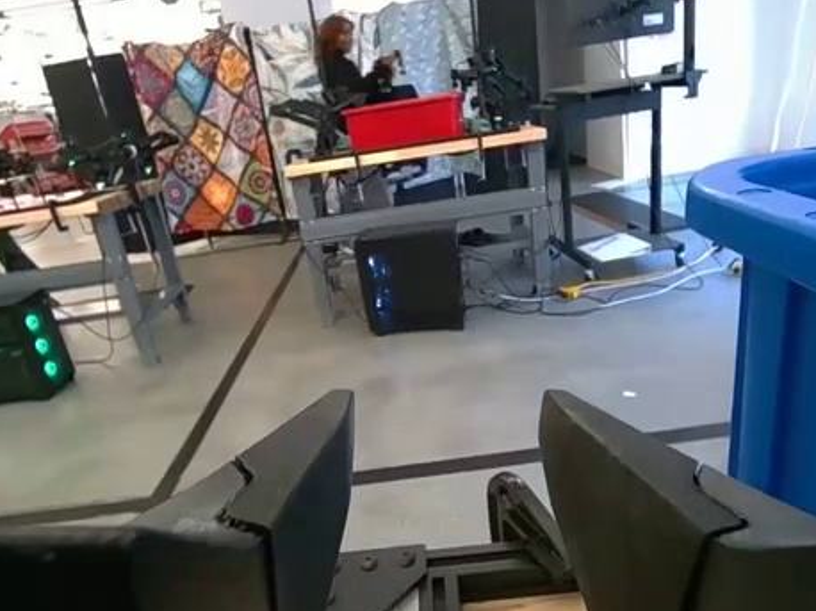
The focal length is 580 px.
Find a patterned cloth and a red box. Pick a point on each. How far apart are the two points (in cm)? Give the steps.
Patterned cloth: pixel (196, 81), depth ~ 466.5 cm
Red box: pixel (417, 120), depth ~ 265.2 cm
Difference in the image plane ~ 200.7 cm
Depth difference = 466.5 - 265.2 = 201.3 cm
Distance = sqrt(difference in the image plane**2 + depth difference**2) = sqrt(200.7**2 + 201.3**2) = 284.3 cm
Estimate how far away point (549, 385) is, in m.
2.138
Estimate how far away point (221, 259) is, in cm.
468.5
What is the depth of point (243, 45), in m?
4.511
